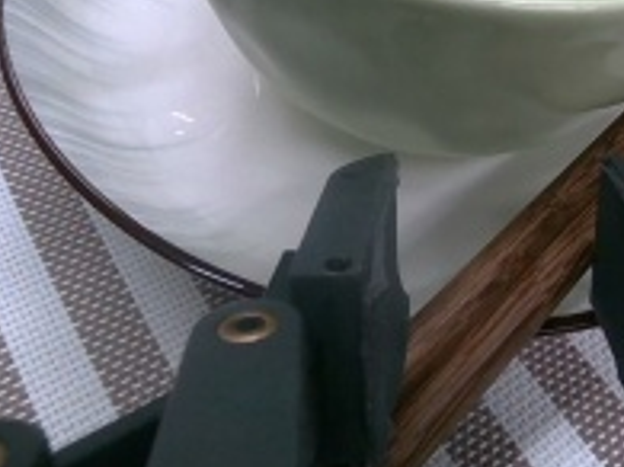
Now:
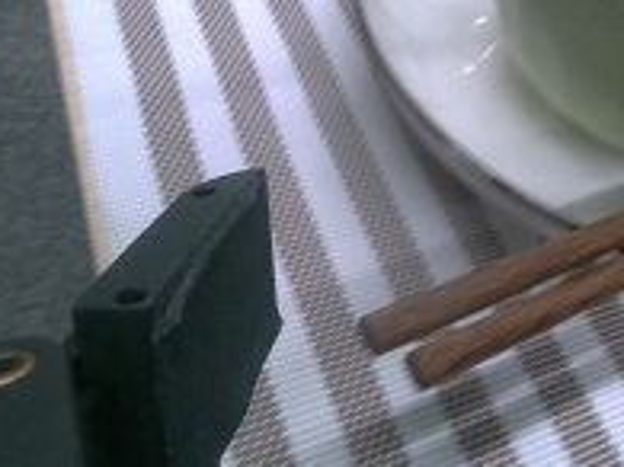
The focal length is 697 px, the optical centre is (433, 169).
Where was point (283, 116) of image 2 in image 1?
out of view
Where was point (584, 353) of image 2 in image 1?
hidden
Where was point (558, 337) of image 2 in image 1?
hidden
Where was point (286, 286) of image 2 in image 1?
out of view
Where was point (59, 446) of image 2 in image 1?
on the gripper
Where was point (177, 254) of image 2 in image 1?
on the gripper
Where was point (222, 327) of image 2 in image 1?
on the gripper
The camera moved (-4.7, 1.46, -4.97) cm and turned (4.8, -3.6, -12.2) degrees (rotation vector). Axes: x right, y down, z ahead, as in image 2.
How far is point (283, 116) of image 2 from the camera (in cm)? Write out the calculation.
In image 1: out of view, so can't triangulate
Depth by eye ~ 20.0 cm
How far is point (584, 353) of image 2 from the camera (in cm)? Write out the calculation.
In image 1: hidden, so can't triangulate
Depth by eye ~ 17.3 cm
